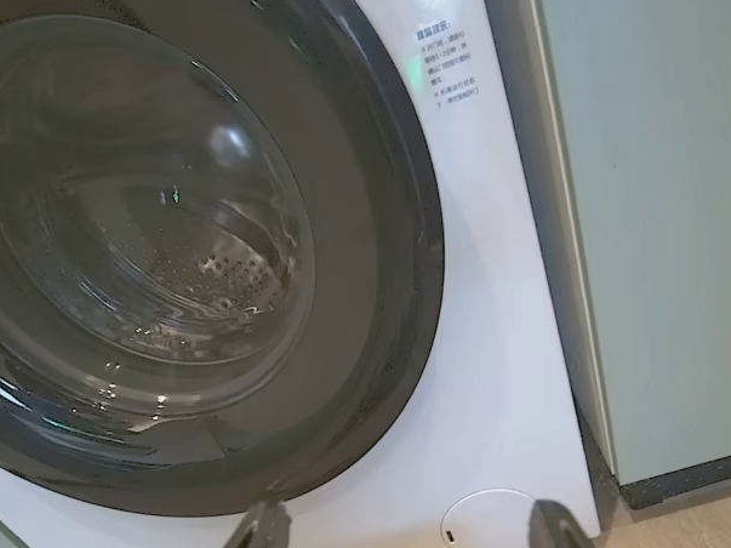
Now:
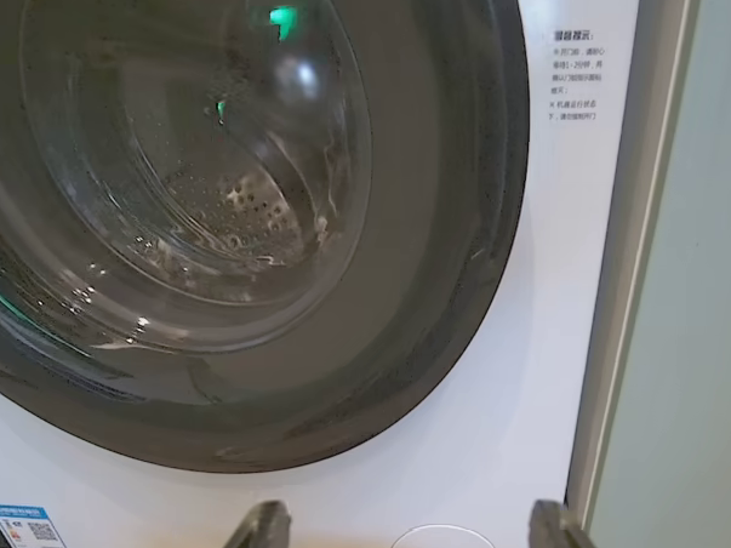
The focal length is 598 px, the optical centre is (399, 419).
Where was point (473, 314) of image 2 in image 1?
[431, 296]
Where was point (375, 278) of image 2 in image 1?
[338, 294]
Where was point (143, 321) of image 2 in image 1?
[162, 398]
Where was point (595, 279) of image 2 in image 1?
[532, 229]
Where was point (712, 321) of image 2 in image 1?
[654, 229]
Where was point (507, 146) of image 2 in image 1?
[404, 146]
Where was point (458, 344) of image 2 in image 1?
[429, 327]
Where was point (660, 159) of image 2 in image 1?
[548, 106]
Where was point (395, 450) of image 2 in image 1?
[414, 437]
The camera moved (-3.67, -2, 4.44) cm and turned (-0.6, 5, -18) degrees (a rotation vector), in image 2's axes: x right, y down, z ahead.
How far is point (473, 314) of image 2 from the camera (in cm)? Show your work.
Match in image 1: (431, 296)
Lens distortion: small
With the camera's turn undone = (431, 296) rotated by (0.6, -5, 18) degrees = (417, 298)
Shift in x = 417 - 473 = -56 px
Pixels from centre = 417 - 399 = 18 px
Depth = (focal length · move right - pixels from centre · move ahead) / shift = (598 · (-3.67) - 18 · 4.44) / (-56) = (-2194.66 - 79.92) / (-56) = -2274.58 / (-56) = 40.6 cm
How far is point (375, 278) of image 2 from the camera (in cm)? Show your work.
Match in image 1: (338, 294)
Lens distortion: small
With the camera's turn undone = (338, 294) rotated by (0.6, -5, 18) degrees = (329, 265)
Shift in x = 329 - 375 = -46 px
Pixels from centre = 329 - 399 = -70 px
Depth = (focal length · move right - pixels from centre · move ahead) / shift = (598 · (-3.67) - (-70) · 4.44) / (-46) = (-2194.66 - (-310.8)) / (-46) = -1883.86 / (-46) = 41.0 cm
